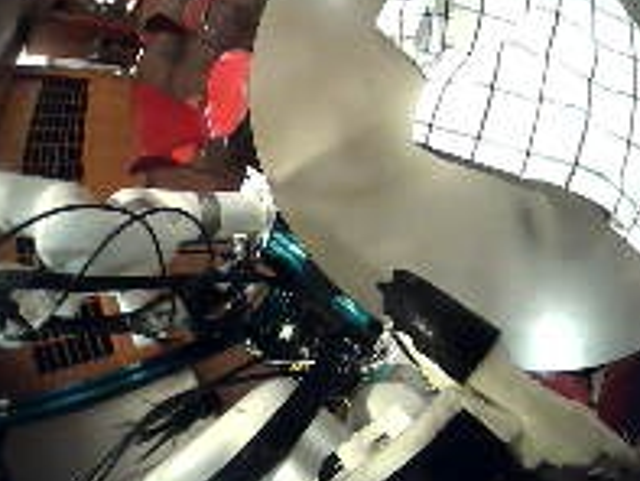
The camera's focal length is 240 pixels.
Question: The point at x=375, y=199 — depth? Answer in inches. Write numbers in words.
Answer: thirteen inches

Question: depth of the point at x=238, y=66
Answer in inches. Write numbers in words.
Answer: thirty-eight inches

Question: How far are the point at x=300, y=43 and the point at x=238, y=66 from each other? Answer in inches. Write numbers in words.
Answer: thirty-two inches

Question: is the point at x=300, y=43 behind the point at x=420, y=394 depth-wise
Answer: yes

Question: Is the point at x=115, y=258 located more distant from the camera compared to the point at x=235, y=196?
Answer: no

